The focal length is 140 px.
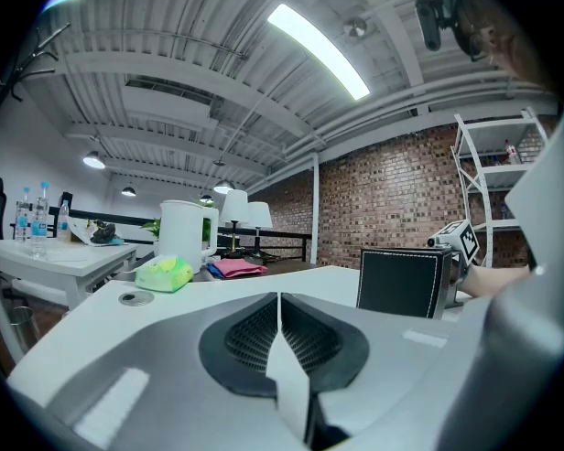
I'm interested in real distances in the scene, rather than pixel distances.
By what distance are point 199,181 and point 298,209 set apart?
3655 mm

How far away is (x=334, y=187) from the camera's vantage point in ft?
7.677

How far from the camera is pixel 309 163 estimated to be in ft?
9.343

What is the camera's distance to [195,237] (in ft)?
1.325

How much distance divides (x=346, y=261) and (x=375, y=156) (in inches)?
66.83

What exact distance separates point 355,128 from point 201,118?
2542 mm

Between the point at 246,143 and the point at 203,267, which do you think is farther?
the point at 246,143

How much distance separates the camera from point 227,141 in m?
2.901

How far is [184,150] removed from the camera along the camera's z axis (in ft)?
8.523

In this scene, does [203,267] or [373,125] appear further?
[373,125]

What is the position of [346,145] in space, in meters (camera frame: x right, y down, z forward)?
(1.168, -1.430, 2.164)

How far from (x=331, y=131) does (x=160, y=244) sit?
110.44 inches

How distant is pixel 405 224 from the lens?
56.99 inches

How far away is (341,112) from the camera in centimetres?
182.4

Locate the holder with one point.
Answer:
(402, 281)

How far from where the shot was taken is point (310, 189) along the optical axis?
9.292 ft

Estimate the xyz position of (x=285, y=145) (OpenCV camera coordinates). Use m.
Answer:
(0.082, -1.833, 2.914)

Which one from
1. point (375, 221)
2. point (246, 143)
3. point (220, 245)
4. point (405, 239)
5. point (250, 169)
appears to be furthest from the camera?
point (250, 169)
